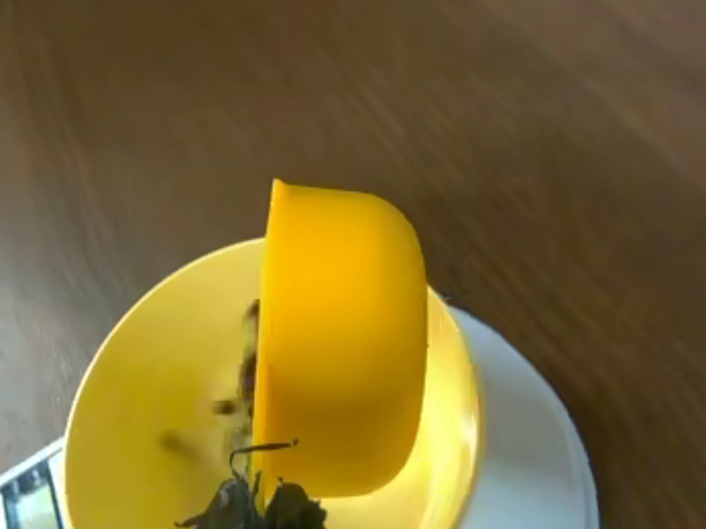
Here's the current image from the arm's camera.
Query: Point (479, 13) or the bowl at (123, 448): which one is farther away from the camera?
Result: Point (479, 13).
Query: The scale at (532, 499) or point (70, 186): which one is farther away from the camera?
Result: Point (70, 186).
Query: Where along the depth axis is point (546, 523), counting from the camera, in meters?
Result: 0.196 m.
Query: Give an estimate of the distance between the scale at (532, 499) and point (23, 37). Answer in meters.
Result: 0.474 m.
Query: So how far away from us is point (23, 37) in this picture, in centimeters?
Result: 47.5 cm.
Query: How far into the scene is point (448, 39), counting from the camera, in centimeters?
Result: 38.2 cm.
